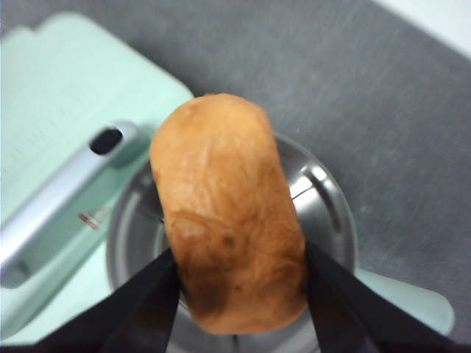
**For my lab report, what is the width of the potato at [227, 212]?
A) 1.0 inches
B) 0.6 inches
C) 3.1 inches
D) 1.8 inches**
D) 1.8 inches

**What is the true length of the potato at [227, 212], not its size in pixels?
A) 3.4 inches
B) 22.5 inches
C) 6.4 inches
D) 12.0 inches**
A) 3.4 inches

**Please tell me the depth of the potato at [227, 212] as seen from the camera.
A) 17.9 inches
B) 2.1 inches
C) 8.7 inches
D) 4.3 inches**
D) 4.3 inches

